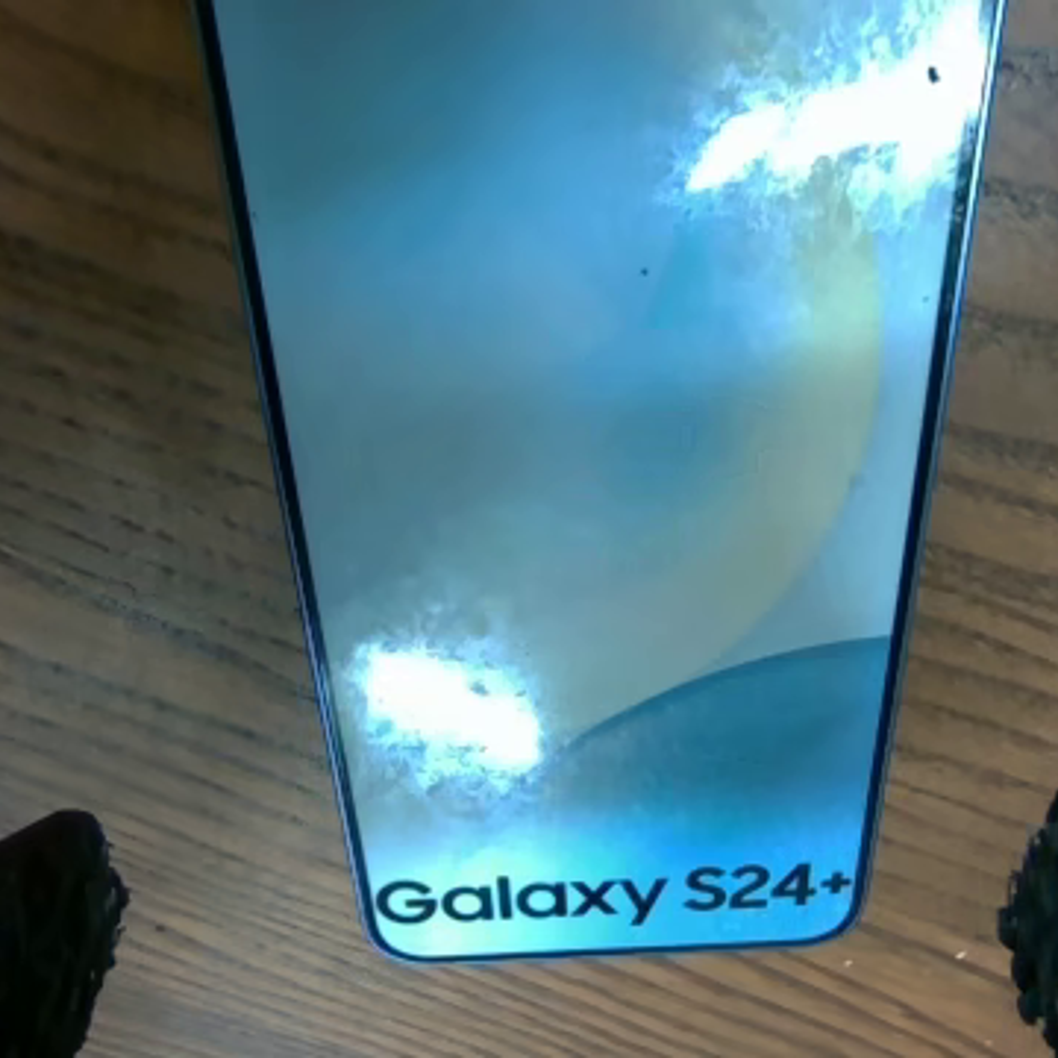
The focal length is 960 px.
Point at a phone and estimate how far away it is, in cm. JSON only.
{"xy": [601, 210], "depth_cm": 9.7}
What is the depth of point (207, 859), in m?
0.147
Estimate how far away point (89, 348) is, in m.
0.111
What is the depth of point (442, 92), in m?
0.091
